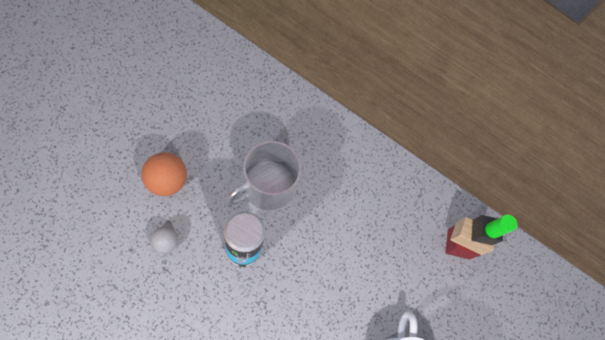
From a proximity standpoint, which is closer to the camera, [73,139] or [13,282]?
[13,282]

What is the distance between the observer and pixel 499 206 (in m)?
1.785

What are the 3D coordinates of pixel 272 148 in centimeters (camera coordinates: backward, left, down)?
(-74.1, 4.6, -3.4)

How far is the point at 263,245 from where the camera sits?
2.464ft

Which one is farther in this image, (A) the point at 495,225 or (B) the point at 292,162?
(B) the point at 292,162

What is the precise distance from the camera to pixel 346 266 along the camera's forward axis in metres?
0.756

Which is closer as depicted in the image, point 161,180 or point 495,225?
point 495,225

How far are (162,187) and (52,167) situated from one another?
0.190 meters

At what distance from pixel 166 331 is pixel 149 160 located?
0.247 metres

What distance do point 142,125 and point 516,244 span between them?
25.46 inches

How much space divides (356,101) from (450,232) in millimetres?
1139

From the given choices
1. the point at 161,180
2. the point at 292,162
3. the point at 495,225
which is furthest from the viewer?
the point at 292,162

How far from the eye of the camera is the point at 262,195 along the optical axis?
0.701m

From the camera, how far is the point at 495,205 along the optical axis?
5.854 ft

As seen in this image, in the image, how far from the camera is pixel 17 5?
2.756 feet

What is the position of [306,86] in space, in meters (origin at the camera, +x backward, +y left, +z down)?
(-0.857, -0.008, -0.148)

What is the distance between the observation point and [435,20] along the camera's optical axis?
204.2cm

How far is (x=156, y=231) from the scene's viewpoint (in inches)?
27.69

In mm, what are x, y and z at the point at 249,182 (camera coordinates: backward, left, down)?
(-697, 76, 18)

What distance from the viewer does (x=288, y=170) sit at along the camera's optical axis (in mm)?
791

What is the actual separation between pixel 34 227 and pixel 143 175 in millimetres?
179

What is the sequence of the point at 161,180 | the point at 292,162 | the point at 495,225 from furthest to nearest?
the point at 292,162 > the point at 161,180 > the point at 495,225

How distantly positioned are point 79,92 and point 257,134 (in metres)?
0.300
